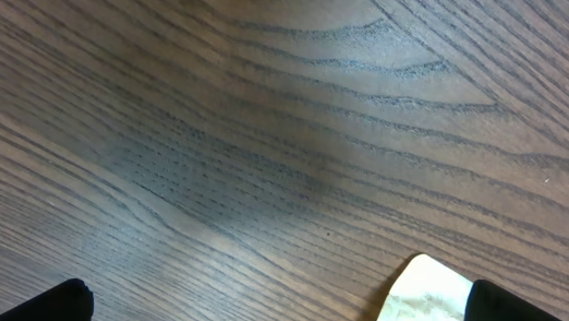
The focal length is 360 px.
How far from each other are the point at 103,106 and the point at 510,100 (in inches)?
7.27

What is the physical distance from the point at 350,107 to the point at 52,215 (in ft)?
0.521

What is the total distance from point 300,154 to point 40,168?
0.127 metres

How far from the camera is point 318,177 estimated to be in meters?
0.173

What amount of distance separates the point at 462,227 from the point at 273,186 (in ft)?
0.333

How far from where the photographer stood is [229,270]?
19.0cm

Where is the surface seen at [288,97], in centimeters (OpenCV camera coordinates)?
(0.2, -2.8, 16.0)

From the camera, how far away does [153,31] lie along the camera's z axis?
0.488 feet

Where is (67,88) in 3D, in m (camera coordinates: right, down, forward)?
(-0.097, -0.032, 0.156)

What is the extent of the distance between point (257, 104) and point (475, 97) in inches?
3.86

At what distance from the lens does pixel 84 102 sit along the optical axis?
6.22 inches

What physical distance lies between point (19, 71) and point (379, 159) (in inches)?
6.62

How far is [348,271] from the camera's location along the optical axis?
0.631 ft

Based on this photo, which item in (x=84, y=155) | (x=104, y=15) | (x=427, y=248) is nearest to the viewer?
(x=104, y=15)

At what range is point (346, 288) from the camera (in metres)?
0.196

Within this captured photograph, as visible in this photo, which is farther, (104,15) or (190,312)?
(190,312)

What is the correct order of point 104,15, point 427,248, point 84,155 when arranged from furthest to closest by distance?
point 427,248, point 84,155, point 104,15

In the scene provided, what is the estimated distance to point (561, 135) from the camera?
0.555ft

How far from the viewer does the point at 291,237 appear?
0.604 ft

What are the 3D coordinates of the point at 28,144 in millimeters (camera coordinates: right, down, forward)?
(-122, -8, 164)

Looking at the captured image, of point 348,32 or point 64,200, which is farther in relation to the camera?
point 64,200

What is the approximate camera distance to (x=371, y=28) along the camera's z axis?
0.495 feet

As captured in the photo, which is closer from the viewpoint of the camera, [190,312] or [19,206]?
[19,206]
